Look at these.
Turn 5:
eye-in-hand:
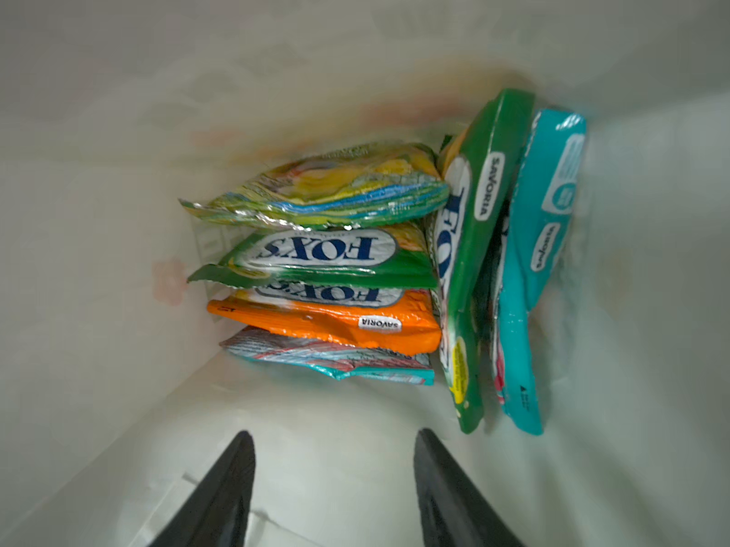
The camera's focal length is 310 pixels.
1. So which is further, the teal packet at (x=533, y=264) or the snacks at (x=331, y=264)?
snacks
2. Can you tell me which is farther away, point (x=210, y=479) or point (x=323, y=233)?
point (x=323, y=233)
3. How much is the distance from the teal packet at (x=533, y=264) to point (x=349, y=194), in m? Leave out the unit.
0.095
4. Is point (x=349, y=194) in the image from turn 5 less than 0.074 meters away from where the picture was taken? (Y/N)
N
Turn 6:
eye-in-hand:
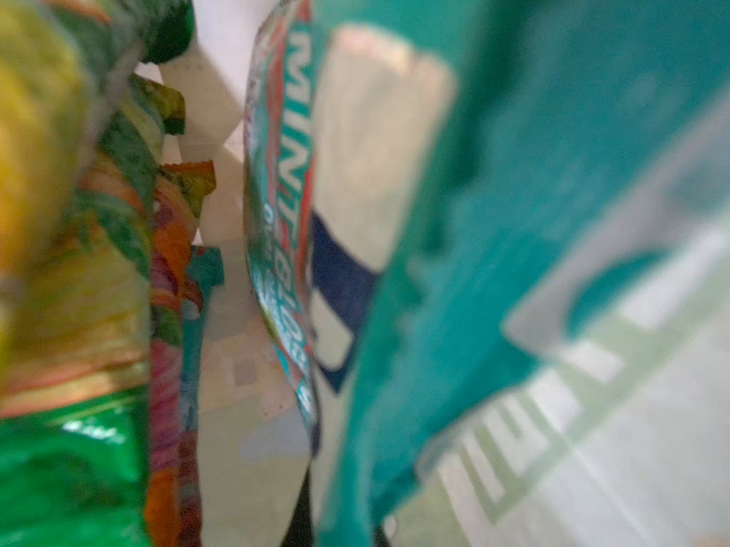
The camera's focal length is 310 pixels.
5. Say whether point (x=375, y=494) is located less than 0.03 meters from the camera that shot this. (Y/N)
N
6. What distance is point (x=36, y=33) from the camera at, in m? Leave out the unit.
0.047
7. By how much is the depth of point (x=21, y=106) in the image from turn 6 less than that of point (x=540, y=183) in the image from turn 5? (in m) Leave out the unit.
0.095
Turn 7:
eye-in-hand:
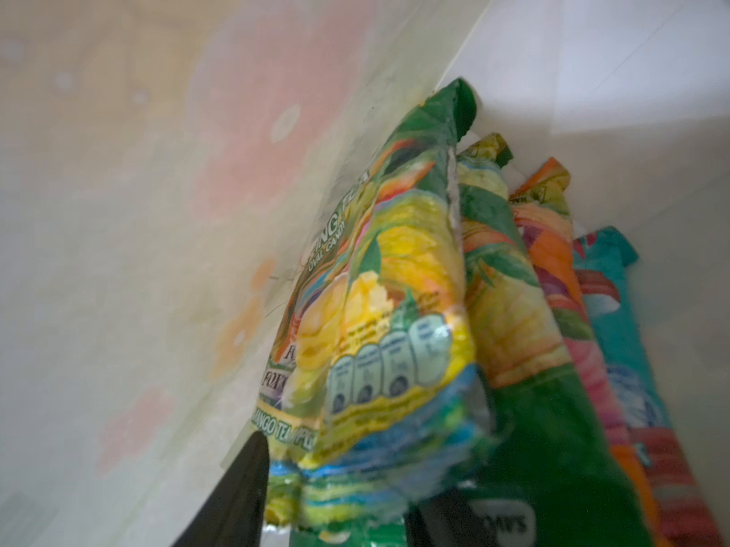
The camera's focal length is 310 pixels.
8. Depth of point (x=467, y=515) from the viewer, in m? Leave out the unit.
0.065
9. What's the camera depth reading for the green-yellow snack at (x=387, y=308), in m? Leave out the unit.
0.081
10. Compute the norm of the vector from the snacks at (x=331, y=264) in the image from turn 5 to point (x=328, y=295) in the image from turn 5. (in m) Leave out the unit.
0.020
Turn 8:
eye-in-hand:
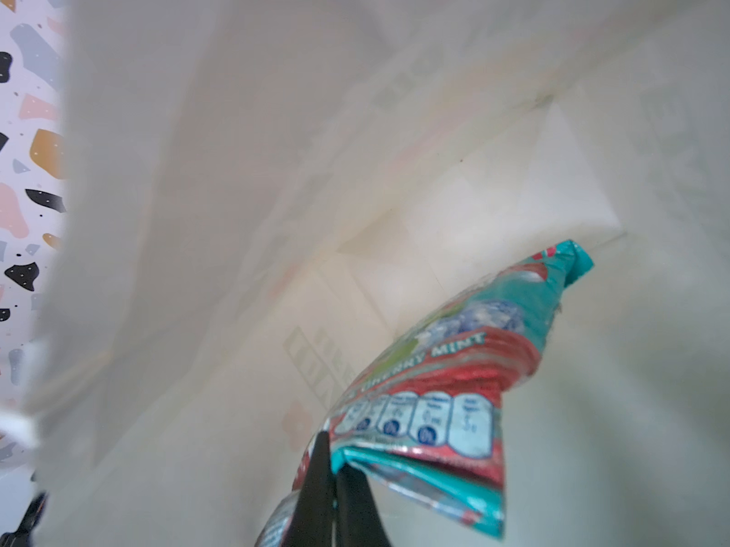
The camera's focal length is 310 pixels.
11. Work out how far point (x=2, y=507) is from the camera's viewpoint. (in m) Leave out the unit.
0.229
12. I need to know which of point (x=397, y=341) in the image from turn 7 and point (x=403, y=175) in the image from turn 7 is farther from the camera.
point (x=403, y=175) in the image from turn 7
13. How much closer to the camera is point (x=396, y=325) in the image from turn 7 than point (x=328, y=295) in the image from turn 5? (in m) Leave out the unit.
0.107
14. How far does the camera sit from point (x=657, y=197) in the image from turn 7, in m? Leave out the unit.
0.143
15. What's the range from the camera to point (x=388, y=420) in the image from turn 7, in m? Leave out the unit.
0.069
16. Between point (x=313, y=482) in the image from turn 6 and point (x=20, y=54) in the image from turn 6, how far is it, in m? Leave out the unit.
0.094
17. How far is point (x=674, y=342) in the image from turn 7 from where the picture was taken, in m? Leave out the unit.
0.134
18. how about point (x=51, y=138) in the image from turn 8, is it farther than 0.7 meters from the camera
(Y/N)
N
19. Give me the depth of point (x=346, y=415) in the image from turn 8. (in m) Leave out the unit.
0.093
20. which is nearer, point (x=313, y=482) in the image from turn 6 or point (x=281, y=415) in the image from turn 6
point (x=313, y=482) in the image from turn 6
